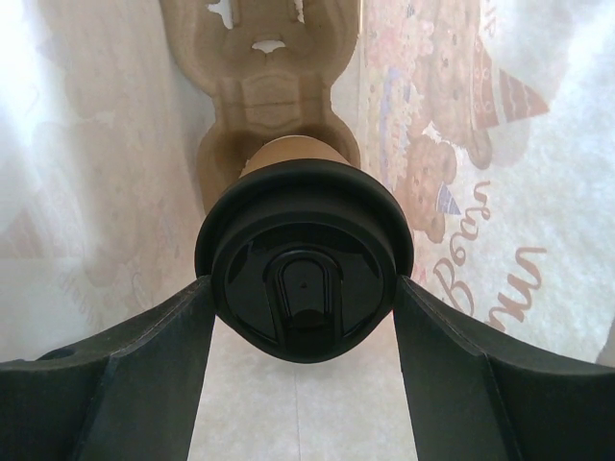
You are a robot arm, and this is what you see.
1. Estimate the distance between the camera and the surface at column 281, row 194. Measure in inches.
5.2
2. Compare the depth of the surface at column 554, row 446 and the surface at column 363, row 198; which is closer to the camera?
surface at column 554, row 446
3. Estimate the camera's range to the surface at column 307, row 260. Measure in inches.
5.3
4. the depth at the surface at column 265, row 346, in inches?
6.1
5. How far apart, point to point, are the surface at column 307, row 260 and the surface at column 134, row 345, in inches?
2.7
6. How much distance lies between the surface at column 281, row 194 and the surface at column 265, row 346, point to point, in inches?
2.6
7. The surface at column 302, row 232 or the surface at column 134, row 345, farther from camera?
surface at column 302, row 232
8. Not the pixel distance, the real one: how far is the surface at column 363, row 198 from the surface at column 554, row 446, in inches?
3.7
